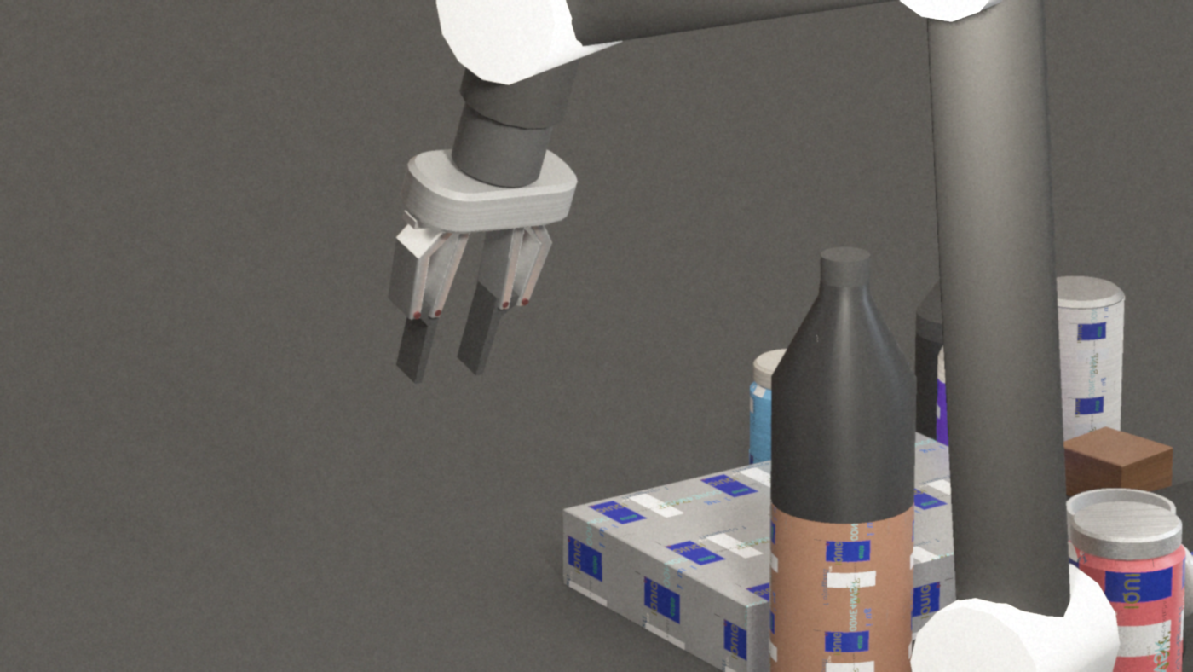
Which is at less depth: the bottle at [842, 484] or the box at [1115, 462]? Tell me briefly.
The bottle, it seems.
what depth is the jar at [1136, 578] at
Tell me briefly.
Depth: 2.85 metres.
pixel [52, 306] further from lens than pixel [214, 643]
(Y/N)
Y.
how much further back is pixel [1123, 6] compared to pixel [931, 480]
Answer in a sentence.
The gap is 1.43 metres.
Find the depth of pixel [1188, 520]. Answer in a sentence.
The camera is 3.26 metres from pixel [1188, 520].
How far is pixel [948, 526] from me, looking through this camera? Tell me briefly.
Estimated at 3.13 metres.
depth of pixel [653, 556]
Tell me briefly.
Depth: 3.08 metres.
